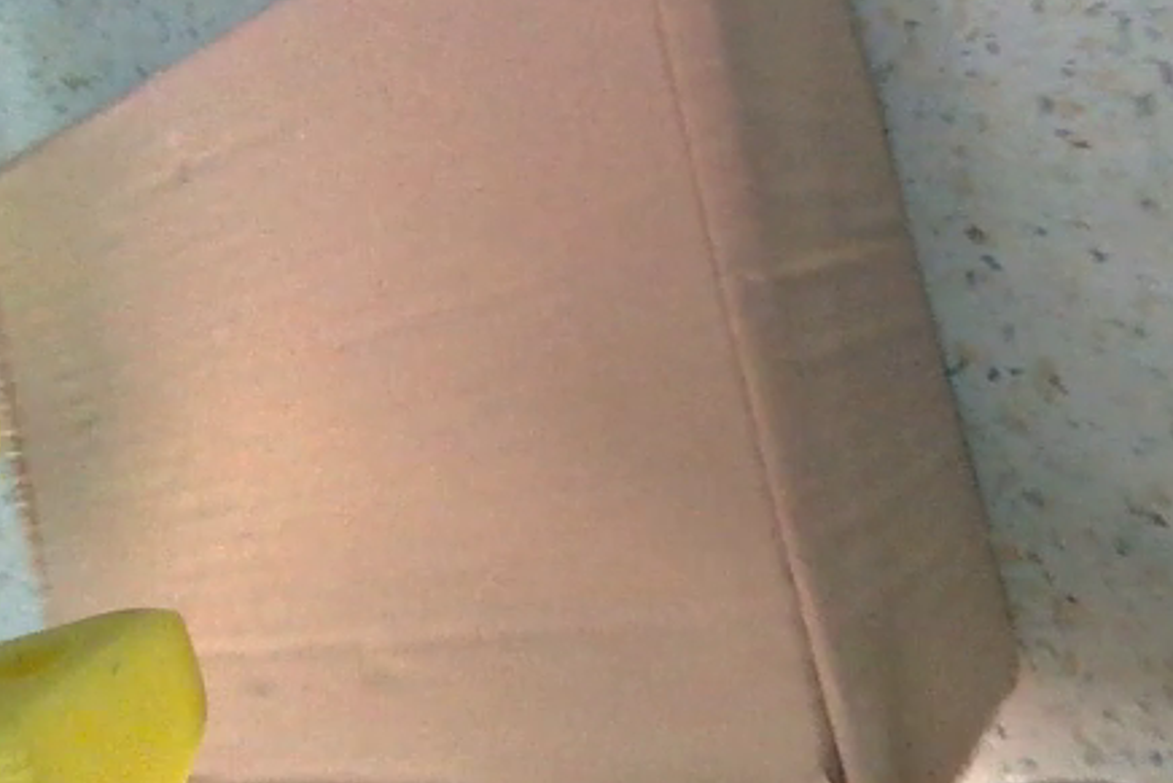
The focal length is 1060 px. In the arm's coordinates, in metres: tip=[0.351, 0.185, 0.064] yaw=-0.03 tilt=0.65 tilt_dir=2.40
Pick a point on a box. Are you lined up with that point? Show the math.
Box: at (447, 421)
Where the gripper would land if lowered straight down: (764, 618)
Gap right in the picture ≈ -0.041 m
Gap up in the picture ≈ 0.015 m
Picture right, in the arm's axes = (cos(yaw), sin(yaw)) = (cos(-0.03), sin(-0.03)) = (1.000, -0.030)
Picture up, in the arm's axes = (-sin(yaw), cos(yaw)) = (0.030, 1.000)
Move = gap right · picture right + gap up · picture up = -0.041 · (1.000, -0.030) + 0.015 · (0.030, 1.000) = (-0.041, 0.016) m
New position = tip + move = (0.351, 0.185) + (-0.041, 0.016) = (0.310, 0.201) m
Length of the move = √((-0.041)² + 0.016²) = 0.044 m
Lined up (within 0.02 m)? 0.044 ≥ 0.02, so no
